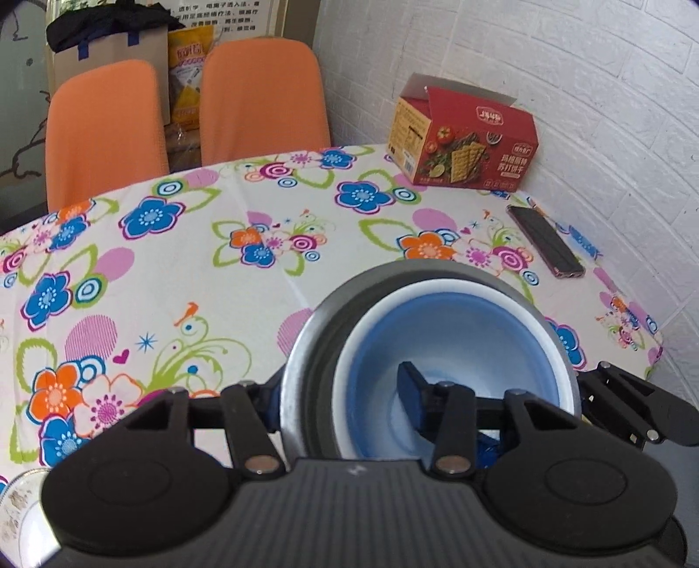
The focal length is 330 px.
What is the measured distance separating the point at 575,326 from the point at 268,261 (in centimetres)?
36.6

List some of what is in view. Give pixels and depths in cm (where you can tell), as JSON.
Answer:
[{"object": "flowered cloth", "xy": [153, 271], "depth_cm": 28.2}, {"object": "steel bowl", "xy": [306, 350], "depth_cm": 12.0}, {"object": "red box", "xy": [472, 149], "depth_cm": 44.5}, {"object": "blue bowl", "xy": [455, 350], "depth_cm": 15.5}, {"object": "phone", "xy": [546, 240], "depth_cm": 43.6}, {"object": "patterned plate", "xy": [18, 516]}]

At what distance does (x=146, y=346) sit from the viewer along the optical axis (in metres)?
0.230

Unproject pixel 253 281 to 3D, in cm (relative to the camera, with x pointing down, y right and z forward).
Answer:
(-0.9, -10.2, 29.9)

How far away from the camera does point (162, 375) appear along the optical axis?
0.715 ft

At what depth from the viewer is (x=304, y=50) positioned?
0.736m

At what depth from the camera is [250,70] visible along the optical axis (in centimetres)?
69.0

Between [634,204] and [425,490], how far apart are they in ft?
1.808

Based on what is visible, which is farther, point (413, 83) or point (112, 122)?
point (112, 122)

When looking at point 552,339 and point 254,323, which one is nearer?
point 552,339

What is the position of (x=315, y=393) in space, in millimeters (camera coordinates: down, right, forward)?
(36, -16, 110)

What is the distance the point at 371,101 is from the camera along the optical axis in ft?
2.839

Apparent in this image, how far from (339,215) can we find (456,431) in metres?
0.345

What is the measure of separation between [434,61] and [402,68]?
4.95 inches

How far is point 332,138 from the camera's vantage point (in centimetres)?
113.1

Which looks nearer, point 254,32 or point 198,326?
point 198,326

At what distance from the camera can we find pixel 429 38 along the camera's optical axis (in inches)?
23.33

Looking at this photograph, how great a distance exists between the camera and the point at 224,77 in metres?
0.662
